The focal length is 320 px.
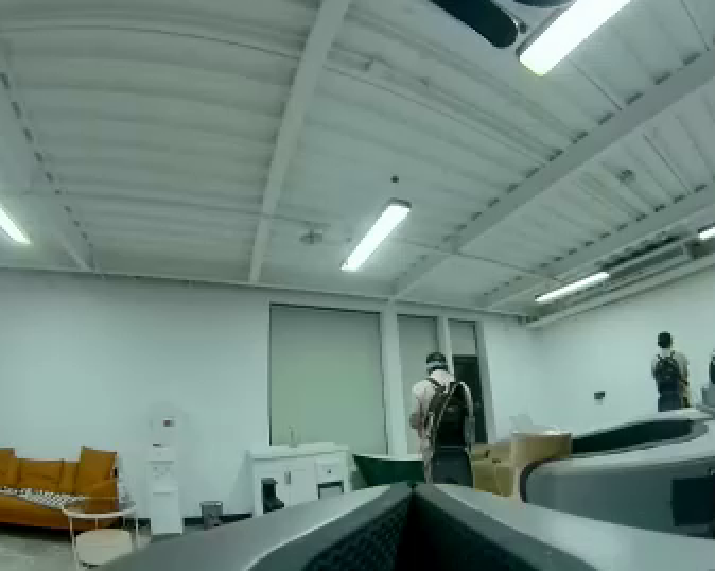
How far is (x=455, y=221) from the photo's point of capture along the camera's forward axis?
3479mm

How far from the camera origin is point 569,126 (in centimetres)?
211.9

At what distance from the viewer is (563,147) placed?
232.7 cm

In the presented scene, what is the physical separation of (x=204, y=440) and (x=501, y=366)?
5.093m

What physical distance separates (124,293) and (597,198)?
5.700 meters

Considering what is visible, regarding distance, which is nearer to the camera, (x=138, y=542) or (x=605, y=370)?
(x=138, y=542)

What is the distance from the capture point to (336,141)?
242.6 centimetres

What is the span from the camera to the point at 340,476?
3389mm

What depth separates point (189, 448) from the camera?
3370mm

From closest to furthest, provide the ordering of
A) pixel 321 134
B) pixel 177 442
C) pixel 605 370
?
1. pixel 321 134
2. pixel 177 442
3. pixel 605 370

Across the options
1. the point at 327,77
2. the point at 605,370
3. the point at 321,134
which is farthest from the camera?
the point at 605,370

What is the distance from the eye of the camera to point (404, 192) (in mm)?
3014

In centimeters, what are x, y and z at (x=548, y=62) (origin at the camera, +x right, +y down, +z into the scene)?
(92.1, -119.6, 134.4)

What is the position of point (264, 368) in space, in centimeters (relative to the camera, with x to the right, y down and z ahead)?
(-123.7, 105.2, 408.5)

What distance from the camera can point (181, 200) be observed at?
2.946 meters

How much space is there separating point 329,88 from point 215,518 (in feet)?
13.800

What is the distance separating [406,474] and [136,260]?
430.4 centimetres

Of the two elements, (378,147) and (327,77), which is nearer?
(327,77)

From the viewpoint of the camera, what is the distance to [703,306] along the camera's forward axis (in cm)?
324.8

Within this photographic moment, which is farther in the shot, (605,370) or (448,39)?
(605,370)

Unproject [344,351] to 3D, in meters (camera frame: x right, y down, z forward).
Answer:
(-0.201, 0.973, 4.722)

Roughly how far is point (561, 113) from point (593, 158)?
0.466m

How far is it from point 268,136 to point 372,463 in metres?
3.594
